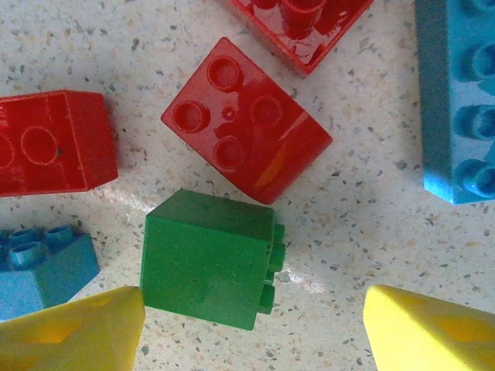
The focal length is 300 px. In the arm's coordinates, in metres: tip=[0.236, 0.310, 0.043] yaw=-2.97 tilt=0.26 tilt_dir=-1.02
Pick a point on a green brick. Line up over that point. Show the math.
Green brick: at (207, 259)
Going straight down, the gripper lands at: (253, 300)
Gap right in the picture ≈ -0.014 m
Gap up in the picture ≈ 0.015 m
Picture right, in the arm's axes = (cos(yaw), sin(yaw)) = (cos(-2.97), sin(-2.97)) = (-0.985, -0.171)
Picture up, in the arm's axes = (-sin(yaw), cos(yaw)) = (0.171, -0.985)
Move = gap right × picture right + gap up × picture up = -0.014 × (-0.985, -0.171) + 0.015 × (0.171, -0.985) = (0.016, -0.012) m
Target = tip + move = (0.236, 0.310) + (0.016, -0.012) = (0.252, 0.298) m
Length of the move = √(0.016² + (-0.012)²) = 0.02000 m
Lined up before moving (within 0.02 m)? 0.02000 ≥ 0.02, so no
